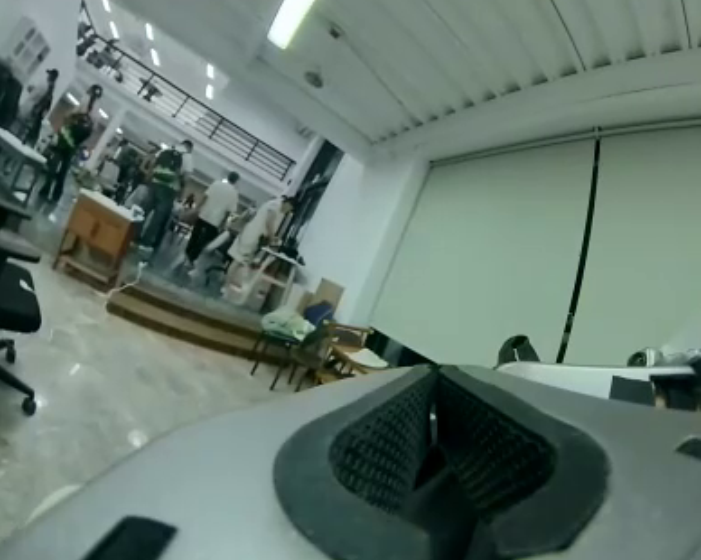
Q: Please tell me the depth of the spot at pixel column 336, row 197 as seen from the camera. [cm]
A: Roughly 400.6 cm
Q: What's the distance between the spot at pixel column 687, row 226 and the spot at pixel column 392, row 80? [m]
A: Roughly 2.554 m
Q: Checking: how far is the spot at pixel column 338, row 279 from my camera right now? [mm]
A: Roughly 3060 mm
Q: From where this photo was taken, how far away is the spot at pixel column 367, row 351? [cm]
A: Roughly 179.4 cm
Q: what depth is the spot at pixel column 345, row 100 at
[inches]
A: Roughly 108.3 in
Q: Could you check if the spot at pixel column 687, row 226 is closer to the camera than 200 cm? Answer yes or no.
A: Yes
